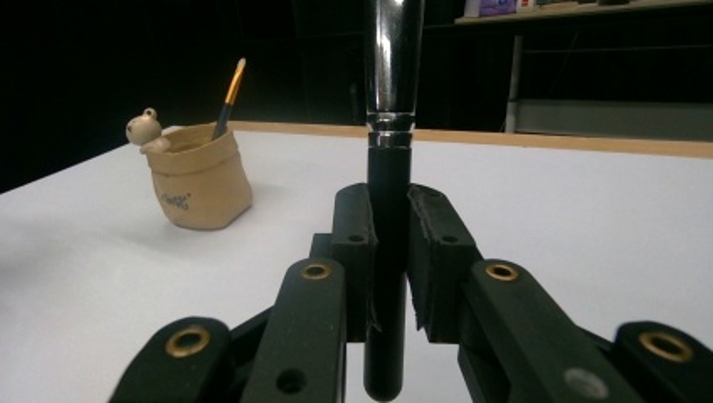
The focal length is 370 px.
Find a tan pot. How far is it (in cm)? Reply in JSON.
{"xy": [200, 185], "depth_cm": 30.3}
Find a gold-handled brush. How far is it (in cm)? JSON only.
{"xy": [224, 118], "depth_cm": 32.5}
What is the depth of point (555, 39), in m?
1.40
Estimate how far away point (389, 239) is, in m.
0.09
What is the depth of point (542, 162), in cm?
35.6
